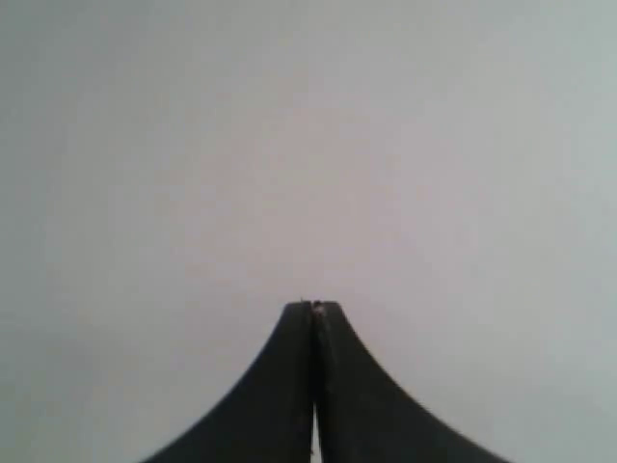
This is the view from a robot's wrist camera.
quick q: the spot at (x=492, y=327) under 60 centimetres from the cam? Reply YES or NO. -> YES.
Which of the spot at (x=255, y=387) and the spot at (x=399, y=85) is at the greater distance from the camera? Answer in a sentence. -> Comparing the spot at (x=399, y=85) and the spot at (x=255, y=387), the more distant object is the spot at (x=399, y=85).
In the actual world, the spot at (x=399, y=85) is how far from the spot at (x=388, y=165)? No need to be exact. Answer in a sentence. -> A straight line from the spot at (x=399, y=85) to the spot at (x=388, y=165) would be 7 centimetres long.
